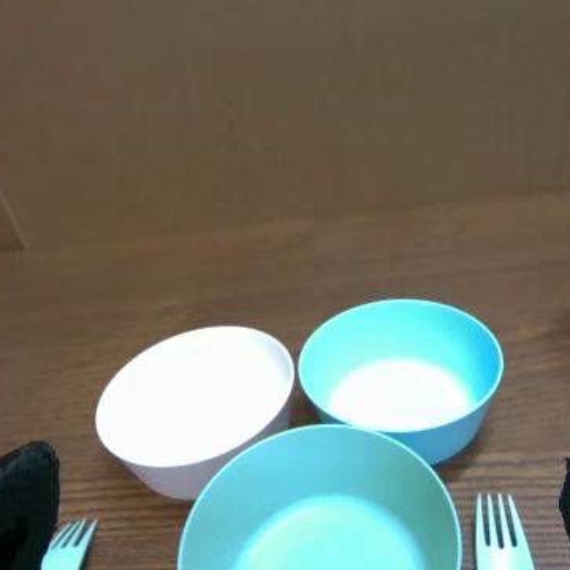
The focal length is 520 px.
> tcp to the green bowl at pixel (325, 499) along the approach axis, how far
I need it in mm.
125
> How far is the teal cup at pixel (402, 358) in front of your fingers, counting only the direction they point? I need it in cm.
23.9
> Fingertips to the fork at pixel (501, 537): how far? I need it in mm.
198
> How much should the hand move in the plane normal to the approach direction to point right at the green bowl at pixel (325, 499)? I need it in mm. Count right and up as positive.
[6, -150]
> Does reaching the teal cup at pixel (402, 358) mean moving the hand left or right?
right
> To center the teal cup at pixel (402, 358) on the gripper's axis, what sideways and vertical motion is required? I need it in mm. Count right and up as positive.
[63, -137]
